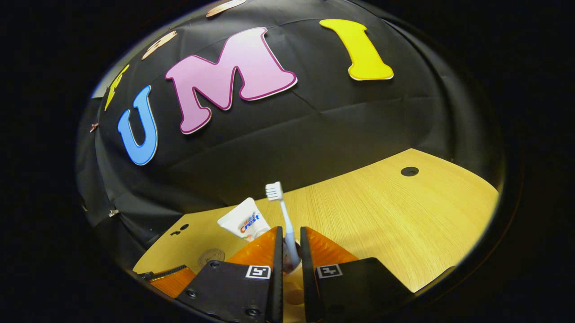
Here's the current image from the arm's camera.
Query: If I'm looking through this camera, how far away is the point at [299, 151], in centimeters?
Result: Roughly 39 centimeters from the viewpoint.
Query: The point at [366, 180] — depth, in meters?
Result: Its depth is about 0.35 meters.
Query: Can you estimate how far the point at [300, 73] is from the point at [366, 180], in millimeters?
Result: Around 358 millimeters, point to point.
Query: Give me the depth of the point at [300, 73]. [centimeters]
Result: Estimated at 29 centimeters.
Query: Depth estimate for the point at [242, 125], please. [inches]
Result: I'd say 14 inches.
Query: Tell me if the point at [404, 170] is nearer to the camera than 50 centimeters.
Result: yes
